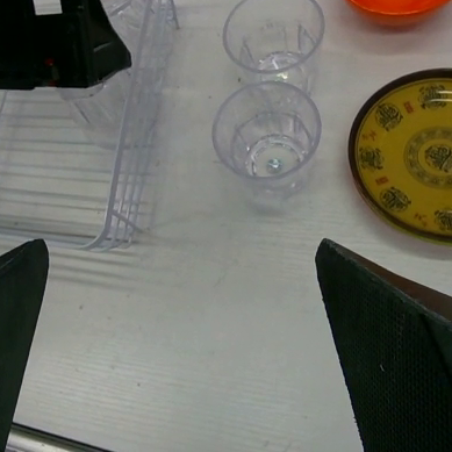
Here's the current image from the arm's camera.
1. Which side of the yellow patterned plate at (449, 156) do I nudge, left or right, so it ends up farther from the middle of the image?
Left
2. Pushing it toward the image centre, which direction does the yellow patterned plate at (449, 156) go: right or left?
Left
